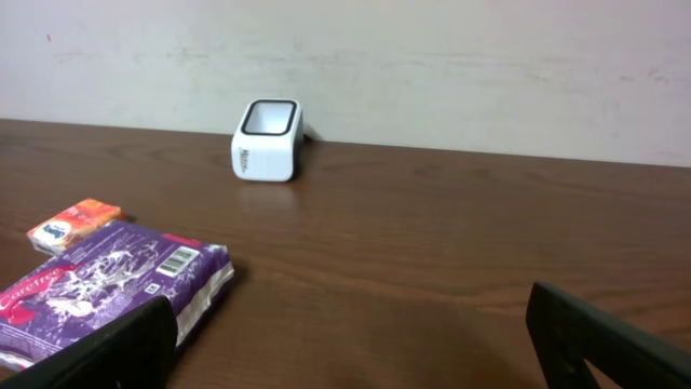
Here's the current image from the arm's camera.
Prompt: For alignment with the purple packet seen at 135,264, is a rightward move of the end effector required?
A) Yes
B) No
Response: B

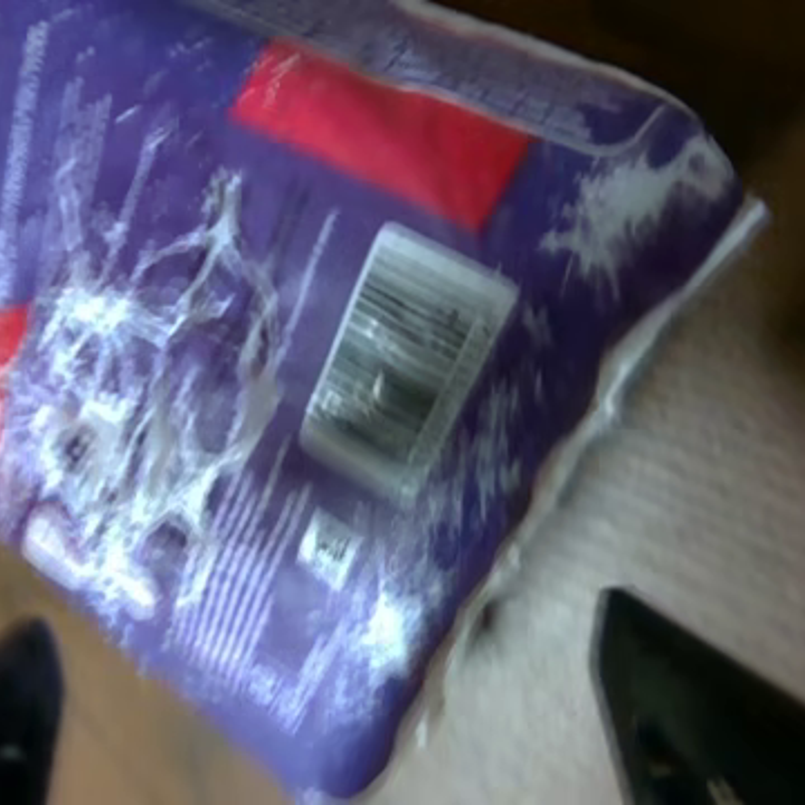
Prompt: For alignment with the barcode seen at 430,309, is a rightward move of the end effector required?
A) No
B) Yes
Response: B

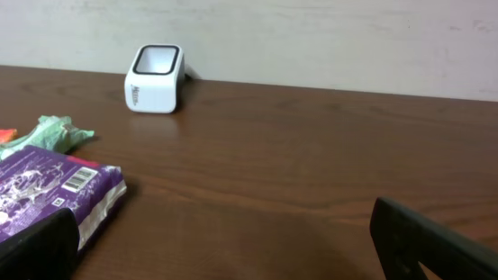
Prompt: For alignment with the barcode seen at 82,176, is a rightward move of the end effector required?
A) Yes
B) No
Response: B

